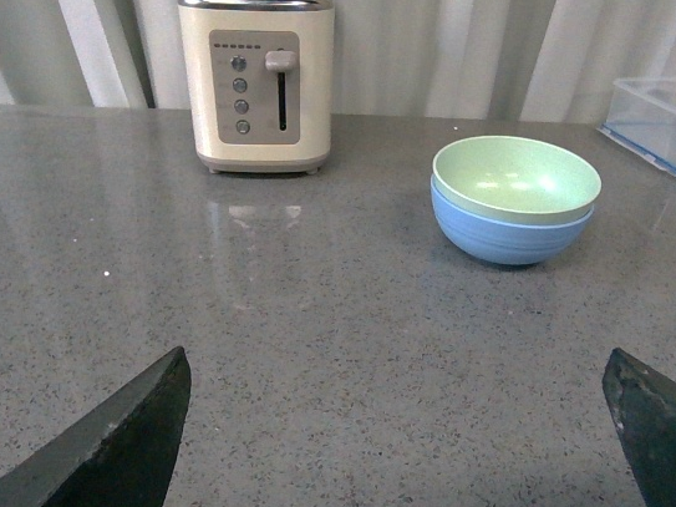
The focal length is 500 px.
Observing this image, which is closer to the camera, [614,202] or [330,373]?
[330,373]

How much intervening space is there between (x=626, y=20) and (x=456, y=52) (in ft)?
0.831

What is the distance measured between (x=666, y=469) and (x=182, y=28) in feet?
1.695

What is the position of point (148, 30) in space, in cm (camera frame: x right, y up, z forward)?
(-26.9, 31.7, 71.2)

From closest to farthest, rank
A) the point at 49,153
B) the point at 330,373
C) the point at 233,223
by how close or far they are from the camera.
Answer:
the point at 330,373
the point at 233,223
the point at 49,153

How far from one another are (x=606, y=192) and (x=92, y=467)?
612 mm

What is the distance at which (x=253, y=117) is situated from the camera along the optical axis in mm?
510

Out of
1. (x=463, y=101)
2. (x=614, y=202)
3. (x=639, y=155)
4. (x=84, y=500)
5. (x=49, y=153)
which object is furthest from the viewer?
(x=463, y=101)

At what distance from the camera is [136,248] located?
428 millimetres

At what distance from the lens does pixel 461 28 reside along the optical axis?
2.301 ft

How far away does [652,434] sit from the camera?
0.085 meters

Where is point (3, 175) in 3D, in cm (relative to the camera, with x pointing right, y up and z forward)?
(-36.9, 8.6, 55.0)

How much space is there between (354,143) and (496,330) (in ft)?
1.261

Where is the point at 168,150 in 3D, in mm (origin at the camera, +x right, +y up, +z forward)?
(-211, 129, 625)

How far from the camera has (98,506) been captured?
6.9cm

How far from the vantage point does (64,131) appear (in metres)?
0.681

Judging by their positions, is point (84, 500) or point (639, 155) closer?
point (84, 500)

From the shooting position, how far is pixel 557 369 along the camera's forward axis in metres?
0.320

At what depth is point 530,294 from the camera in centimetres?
38.7

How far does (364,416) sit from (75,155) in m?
0.511

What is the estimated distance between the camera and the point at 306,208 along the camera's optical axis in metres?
0.499

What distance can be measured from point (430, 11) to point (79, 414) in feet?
2.215

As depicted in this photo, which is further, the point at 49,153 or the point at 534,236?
the point at 49,153
